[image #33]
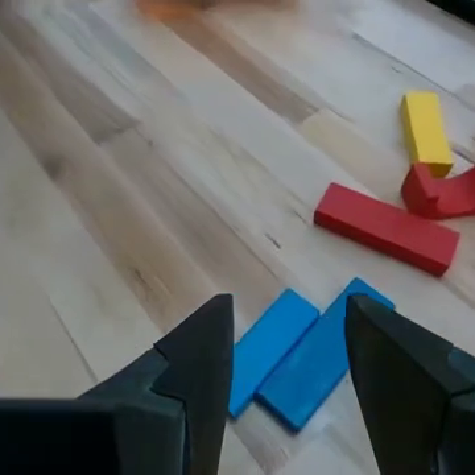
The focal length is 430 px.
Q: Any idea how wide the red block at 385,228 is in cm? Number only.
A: 3.1
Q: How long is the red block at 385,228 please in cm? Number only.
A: 9.0
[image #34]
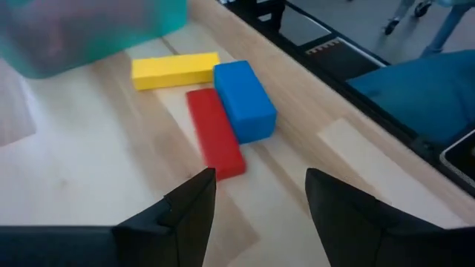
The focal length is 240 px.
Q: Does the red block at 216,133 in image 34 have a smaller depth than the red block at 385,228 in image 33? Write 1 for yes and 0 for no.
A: 1
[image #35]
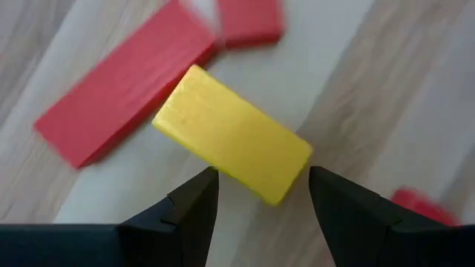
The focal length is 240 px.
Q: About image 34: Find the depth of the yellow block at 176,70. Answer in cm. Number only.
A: 20.7
